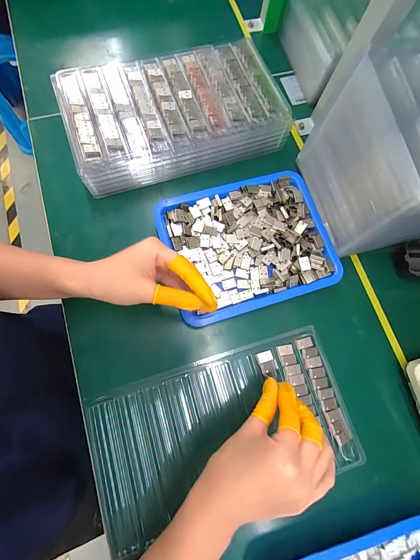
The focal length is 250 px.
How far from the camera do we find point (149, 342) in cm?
32.4

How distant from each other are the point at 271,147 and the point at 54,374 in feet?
1.402

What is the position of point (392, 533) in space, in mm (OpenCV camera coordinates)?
(188, 261, 259)

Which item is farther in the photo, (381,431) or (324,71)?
(324,71)

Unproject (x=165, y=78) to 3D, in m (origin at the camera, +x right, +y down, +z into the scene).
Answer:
(-0.063, -0.281, 0.352)

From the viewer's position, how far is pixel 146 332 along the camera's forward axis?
329 mm

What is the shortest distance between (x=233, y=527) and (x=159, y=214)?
1.074 feet

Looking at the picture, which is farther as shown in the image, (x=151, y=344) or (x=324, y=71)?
(x=324, y=71)

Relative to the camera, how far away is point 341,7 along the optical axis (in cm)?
41.8

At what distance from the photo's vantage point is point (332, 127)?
325mm

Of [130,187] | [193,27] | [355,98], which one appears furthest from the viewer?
[193,27]

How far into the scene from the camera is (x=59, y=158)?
373mm

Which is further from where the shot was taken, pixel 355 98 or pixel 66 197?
pixel 66 197

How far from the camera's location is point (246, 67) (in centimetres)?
36.4

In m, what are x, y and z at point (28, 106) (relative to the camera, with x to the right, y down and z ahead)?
(-0.282, -0.270, 0.391)

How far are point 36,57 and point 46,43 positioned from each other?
0.034 m

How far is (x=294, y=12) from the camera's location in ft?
1.336

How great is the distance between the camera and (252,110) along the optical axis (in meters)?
0.347

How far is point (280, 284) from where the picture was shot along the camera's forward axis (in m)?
0.326

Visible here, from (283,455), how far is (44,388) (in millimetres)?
241

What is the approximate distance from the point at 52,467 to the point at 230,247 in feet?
1.015

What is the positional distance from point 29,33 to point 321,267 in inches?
24.64

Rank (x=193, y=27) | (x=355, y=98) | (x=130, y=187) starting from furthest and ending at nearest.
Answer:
(x=193, y=27) > (x=130, y=187) > (x=355, y=98)
